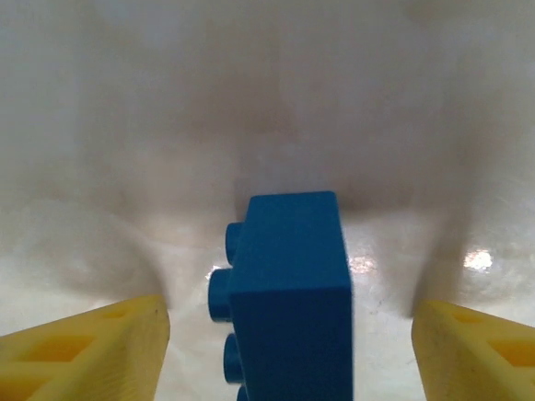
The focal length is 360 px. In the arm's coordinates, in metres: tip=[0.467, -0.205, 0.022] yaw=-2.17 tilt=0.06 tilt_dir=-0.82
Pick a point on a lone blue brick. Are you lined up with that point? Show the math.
Lone blue brick: at (290, 300)
Going straight down, the gripper lands at: (291, 307)
Error right in the picture ≈ 0.000 m
Error up in the picture ≈ 0.029 m
Picture right, in the arm's axes = (cos(yaw), sin(yaw)) = (cos(-2.17), sin(-2.17)) = (-0.564, -0.826)
Picture up, in the arm's axes = (-sin(yaw), cos(yaw)) = (0.826, -0.564)
Move = error right · picture right + error up · picture up = 0.000 · (-0.564, -0.826) + 0.029 · (0.826, -0.564) = (0.024, -0.016) m
Target = tip + move = (0.467, -0.205) + (0.024, -0.016) = (0.491, -0.221) m
Length of the move = √(0.024² + (-0.016)²) = 0.029 m
Lined up (within 0.02 m)? 0.029 ≥ 0.02, so no
